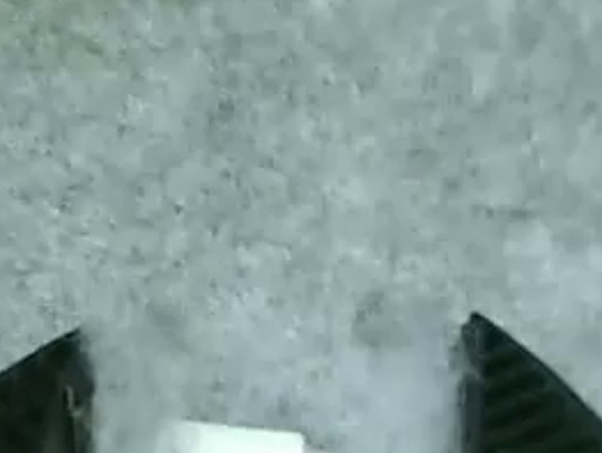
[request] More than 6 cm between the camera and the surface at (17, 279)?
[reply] Yep.
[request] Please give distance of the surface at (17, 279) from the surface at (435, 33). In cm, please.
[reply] About 6.3 cm.
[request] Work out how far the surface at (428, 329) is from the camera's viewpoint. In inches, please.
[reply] About 5.2 in.
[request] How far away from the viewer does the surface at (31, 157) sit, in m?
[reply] About 0.135 m.
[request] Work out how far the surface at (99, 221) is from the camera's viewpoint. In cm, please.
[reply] About 13.5 cm.
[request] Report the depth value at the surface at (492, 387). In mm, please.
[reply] About 120 mm.
